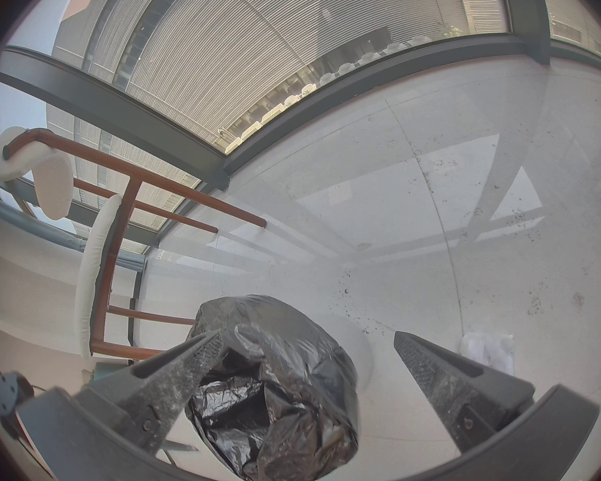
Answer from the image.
range to the spot at 413,344 ... 6.7 centimetres.
range to the spot at 466,321 ... 21.3 centimetres.
range to the spot at 396,169 ... 36.9 centimetres.
range to the spot at 319,173 ... 50.3 centimetres.
